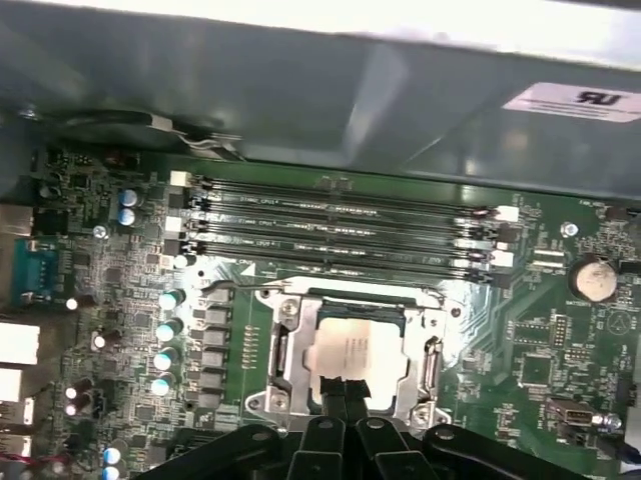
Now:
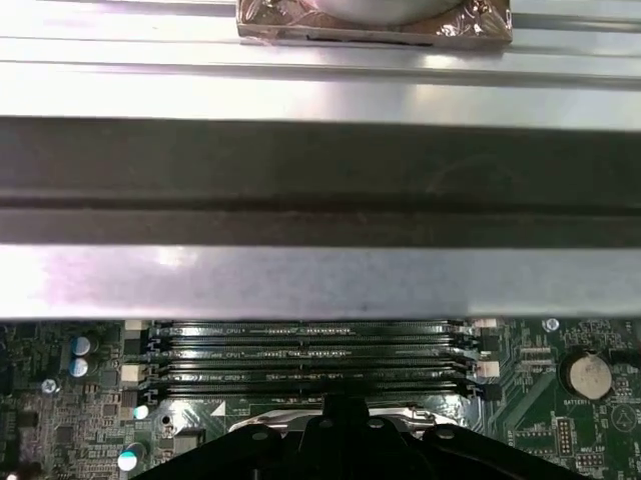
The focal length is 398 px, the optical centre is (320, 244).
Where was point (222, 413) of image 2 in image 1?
[252, 273]
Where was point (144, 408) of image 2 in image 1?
[183, 258]
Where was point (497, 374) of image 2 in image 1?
[509, 264]
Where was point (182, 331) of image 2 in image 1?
[220, 195]
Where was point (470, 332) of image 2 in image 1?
[490, 225]
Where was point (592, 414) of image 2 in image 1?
[590, 316]
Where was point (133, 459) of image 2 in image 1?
[172, 301]
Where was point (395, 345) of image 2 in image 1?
[416, 231]
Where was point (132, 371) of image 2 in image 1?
[175, 222]
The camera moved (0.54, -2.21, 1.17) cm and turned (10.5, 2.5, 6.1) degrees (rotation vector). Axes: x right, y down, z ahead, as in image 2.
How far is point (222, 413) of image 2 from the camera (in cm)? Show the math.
In image 1: (252, 273)
Lens distortion: small
With the camera's turn undone = (252, 273) rotated by (-10.5, -2.5, -6.1) degrees = (239, 357)
Shift in y = 357 - 413 = -56 px
Pixels from centre = 357 - 244 = 113 px
Depth = (focal length · move down - pixels from centre · move ahead) / shift = (398 · (-2.21) - 113 · 1.17) / (-56) = (-879.58 - 132.21) / (-56) = -1011.79 / (-56) = 18.1 cm
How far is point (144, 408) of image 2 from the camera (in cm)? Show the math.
In image 1: (183, 258)
Lens distortion: small
With the camera's turn undone = (183, 258) rotated by (-10.5, -2.5, -6.1) degrees = (166, 349)
Shift in y = 349 - 408 = -59 px
Pixels from centre = 349 - 244 = 105 px
Depth = (focal length · move down - pixels from centre · move ahead) / shift = (398 · (-2.21) - 105 · 1.17) / (-59) = (-879.58 - 122.85) / (-59) = -1002.43 / (-59) = 17.0 cm
